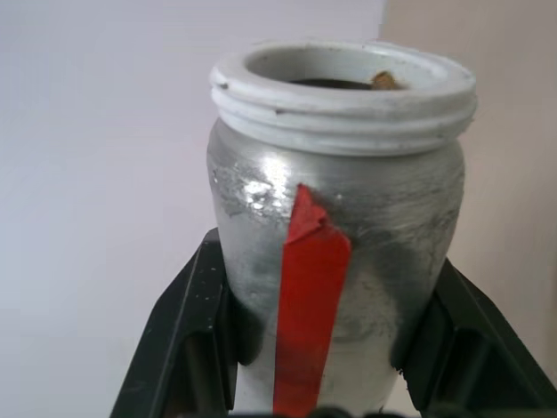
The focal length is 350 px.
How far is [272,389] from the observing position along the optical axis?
72 mm

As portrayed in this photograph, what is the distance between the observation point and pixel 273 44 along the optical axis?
0.06 meters

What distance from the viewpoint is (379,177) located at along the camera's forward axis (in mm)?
53

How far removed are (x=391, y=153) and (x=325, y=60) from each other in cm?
2.6

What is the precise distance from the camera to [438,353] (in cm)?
6.4

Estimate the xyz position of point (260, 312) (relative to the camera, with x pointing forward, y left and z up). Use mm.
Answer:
(63, 3, -19)

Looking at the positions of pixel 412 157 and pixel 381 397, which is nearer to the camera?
pixel 412 157

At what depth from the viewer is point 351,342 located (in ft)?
0.21

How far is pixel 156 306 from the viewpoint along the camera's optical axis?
0.06m

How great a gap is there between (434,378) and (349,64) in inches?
2.43

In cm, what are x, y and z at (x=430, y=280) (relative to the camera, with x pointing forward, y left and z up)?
(6.2, -2.7, -1.3)

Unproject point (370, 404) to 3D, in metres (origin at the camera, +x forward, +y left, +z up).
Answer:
(0.078, -0.021, -0.044)

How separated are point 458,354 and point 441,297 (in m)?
0.01

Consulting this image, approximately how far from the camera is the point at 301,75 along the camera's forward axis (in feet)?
0.22

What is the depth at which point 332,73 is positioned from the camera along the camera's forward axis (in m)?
0.07

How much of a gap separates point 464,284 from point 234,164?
0.05 m

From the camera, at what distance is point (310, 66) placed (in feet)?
0.22

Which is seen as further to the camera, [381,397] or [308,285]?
[381,397]
